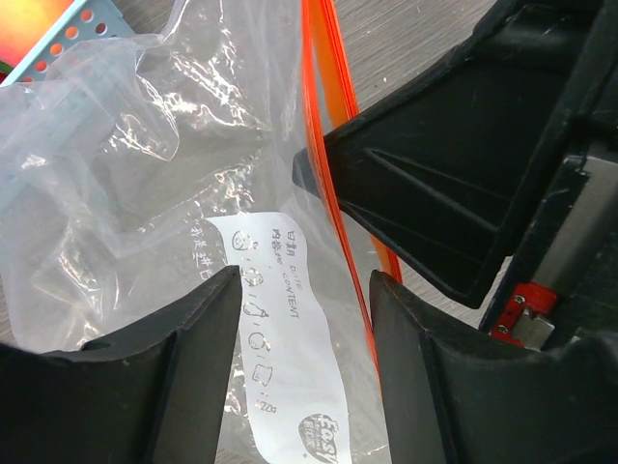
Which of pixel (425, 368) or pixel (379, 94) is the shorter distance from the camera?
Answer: Pixel (425, 368).
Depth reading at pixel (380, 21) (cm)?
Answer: 30.1 cm.
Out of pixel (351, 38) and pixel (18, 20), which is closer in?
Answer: Pixel (18, 20).
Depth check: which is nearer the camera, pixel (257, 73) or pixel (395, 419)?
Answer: Pixel (395, 419).
